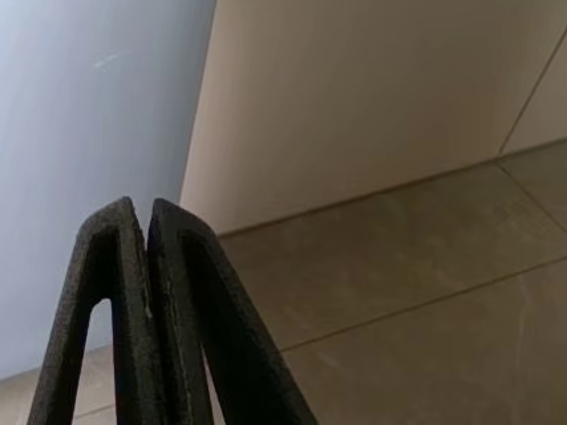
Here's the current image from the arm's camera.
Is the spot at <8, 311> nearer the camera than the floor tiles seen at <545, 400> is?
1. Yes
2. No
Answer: 1
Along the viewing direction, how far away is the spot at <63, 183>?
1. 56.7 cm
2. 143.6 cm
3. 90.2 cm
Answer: 3
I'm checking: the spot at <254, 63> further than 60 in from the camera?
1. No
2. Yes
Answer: 1
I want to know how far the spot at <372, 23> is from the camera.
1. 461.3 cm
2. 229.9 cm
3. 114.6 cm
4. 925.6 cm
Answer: 3
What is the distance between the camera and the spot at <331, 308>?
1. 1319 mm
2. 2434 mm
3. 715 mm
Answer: 1
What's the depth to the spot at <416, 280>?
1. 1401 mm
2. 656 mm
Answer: 1
